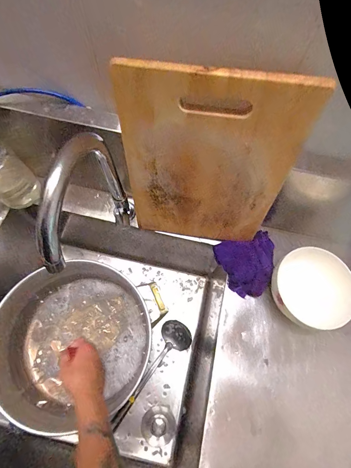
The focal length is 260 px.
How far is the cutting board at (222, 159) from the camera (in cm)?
43.0
